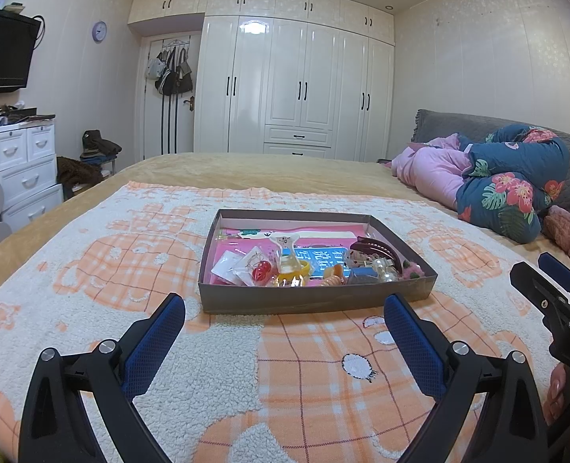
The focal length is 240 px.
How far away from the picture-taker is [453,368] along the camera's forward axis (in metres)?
0.05

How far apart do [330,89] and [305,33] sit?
2.533ft

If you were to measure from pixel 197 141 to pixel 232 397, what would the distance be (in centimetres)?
273.4

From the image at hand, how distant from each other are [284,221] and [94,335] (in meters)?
0.36

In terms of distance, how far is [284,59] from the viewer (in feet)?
7.36

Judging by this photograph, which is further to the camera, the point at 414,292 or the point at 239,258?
the point at 239,258

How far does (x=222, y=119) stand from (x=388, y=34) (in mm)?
2448

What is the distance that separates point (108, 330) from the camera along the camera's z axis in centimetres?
18.2

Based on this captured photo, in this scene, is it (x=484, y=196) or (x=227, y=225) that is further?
(x=484, y=196)

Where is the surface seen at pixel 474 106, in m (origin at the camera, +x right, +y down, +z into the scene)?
(1.610, -1.051, 1.393)

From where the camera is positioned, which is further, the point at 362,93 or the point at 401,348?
the point at 362,93

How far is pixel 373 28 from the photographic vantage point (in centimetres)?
214.6

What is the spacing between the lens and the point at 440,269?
0.35 metres

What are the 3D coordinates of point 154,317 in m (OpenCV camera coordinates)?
(-0.051, 0.034, 0.082)

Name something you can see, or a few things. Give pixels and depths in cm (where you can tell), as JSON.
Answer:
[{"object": "flat box", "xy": [315, 294], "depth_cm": 25.0}, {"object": "dark red hair clip", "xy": [375, 248], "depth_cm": 35.6}, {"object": "yellow ring", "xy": [303, 268]}, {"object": "red ball", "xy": [262, 272], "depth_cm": 29.3}]

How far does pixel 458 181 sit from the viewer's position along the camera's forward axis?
758 mm

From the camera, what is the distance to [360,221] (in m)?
0.47

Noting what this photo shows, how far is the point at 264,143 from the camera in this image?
260.9 centimetres
